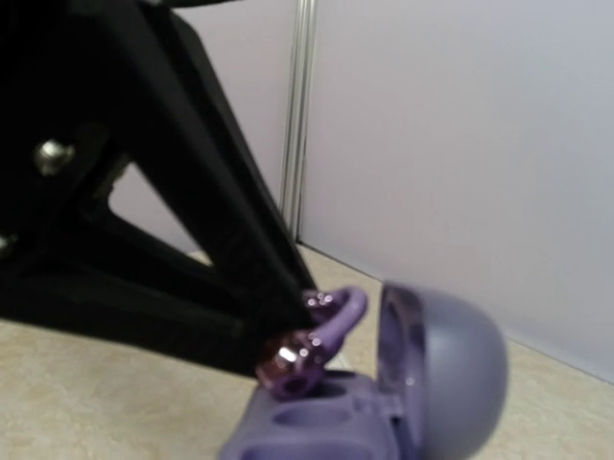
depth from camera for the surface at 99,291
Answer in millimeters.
~93 millimeters
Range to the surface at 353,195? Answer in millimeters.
~891 millimeters
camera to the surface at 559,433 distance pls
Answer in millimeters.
~418 millimeters
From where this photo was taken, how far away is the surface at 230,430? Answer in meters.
~0.401 meters
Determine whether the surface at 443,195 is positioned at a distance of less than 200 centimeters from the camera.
Yes
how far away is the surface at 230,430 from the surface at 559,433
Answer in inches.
~12.2 inches
